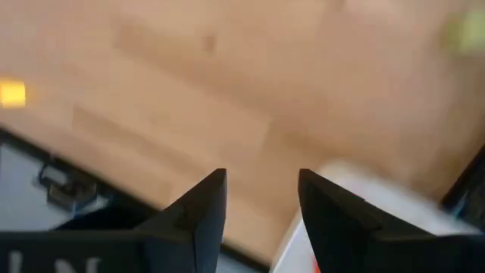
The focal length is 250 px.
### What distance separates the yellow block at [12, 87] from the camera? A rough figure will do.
The distance between the lens and the yellow block at [12, 87] is 355 millimetres.

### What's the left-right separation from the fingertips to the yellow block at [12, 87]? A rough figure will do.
The lateral offset of the yellow block at [12, 87] from the gripper fingertips is 350 millimetres to the left.

